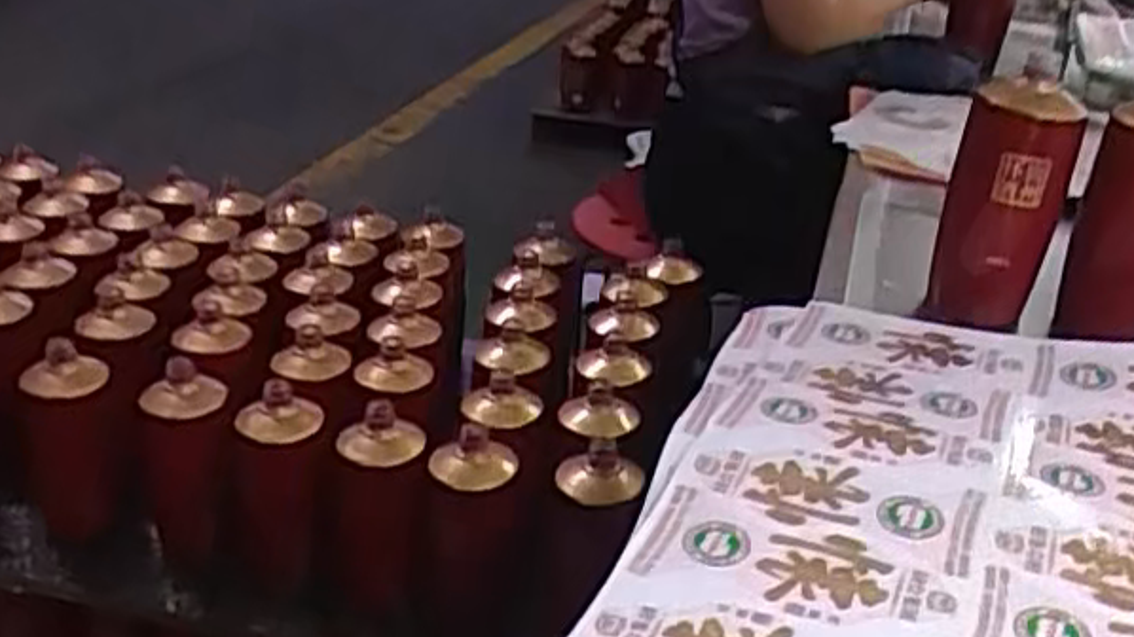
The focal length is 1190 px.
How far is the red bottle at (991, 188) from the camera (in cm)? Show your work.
Edge pixels: (1040, 79), (967, 326)
Actual span: about 19.9 cm
Span in pixels = sqrt((1040 - 967)^2 + (326 - 79)^2) = 258 px
Depth = focal length * actual span / span in pixels = 1190 * 19.9 / 258 = 91.8 cm
